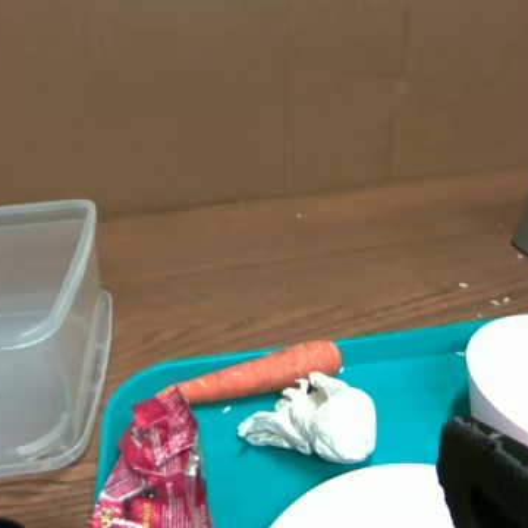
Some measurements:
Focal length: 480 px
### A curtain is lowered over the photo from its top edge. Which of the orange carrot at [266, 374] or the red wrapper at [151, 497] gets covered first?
The orange carrot

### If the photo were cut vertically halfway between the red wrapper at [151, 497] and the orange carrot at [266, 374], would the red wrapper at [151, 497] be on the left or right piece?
Left

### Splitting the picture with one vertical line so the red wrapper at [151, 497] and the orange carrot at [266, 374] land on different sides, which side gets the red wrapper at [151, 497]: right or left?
Left

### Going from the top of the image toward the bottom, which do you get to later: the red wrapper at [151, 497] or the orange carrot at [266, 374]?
The red wrapper

